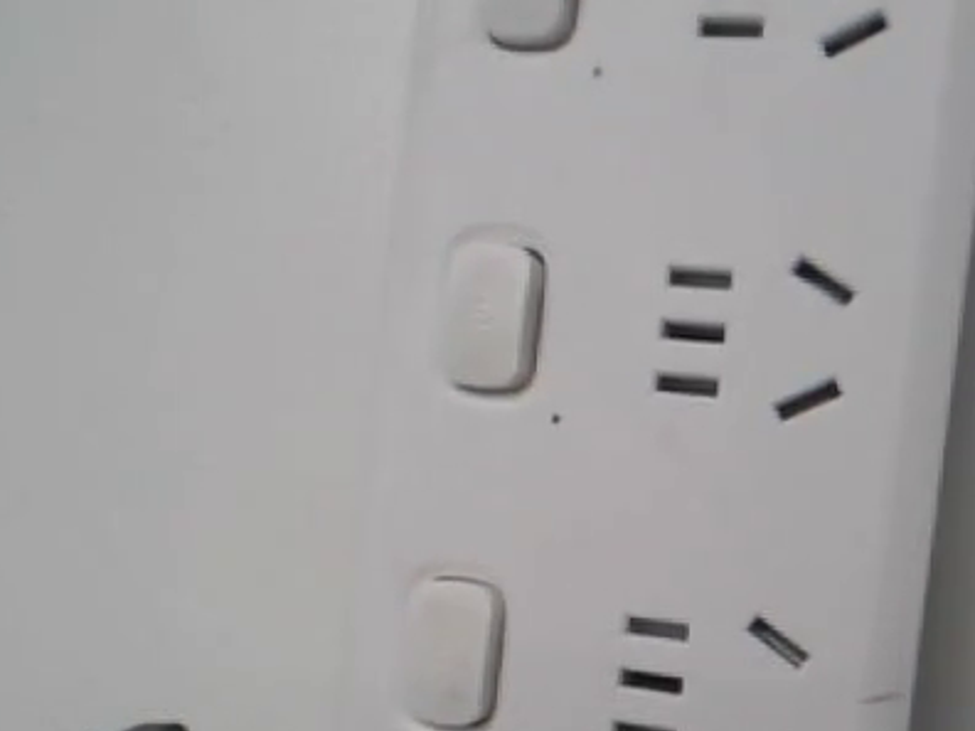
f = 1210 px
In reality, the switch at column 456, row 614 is 12 millimetres wide.
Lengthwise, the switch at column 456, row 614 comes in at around 18 millimetres.
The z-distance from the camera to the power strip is 140 millimetres.
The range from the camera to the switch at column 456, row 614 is 143 millimetres.
